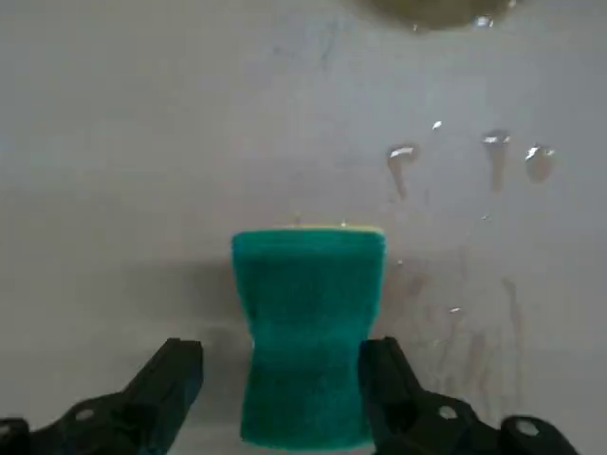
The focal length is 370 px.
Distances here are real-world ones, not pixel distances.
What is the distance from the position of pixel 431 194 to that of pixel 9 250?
235mm

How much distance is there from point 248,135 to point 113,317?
0.13 m

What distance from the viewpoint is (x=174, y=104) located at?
0.19m

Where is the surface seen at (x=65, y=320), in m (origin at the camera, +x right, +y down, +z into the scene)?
(-0.138, 0.051, 0.208)

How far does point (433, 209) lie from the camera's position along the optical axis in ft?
0.60

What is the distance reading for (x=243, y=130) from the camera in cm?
18.9

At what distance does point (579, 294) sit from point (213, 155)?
0.20m

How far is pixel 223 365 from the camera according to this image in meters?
0.20

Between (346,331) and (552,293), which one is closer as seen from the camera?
(346,331)

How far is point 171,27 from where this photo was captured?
0.19m

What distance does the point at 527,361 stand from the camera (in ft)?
0.61

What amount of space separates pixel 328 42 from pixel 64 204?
16.7 cm

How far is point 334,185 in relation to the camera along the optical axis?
0.19m

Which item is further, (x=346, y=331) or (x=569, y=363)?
(x=569, y=363)

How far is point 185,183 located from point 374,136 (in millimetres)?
101

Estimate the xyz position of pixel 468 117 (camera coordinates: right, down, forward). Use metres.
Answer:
(0.079, -0.056, 0.179)

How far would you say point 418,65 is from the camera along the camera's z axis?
0.18 m

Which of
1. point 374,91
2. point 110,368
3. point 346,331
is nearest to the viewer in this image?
point 346,331

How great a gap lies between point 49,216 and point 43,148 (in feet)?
0.12

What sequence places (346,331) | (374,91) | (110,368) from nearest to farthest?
(346,331) < (374,91) < (110,368)

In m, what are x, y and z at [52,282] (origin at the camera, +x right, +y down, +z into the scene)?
(-0.144, 0.029, 0.207)

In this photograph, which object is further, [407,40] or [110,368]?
[110,368]

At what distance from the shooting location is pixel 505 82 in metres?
0.18
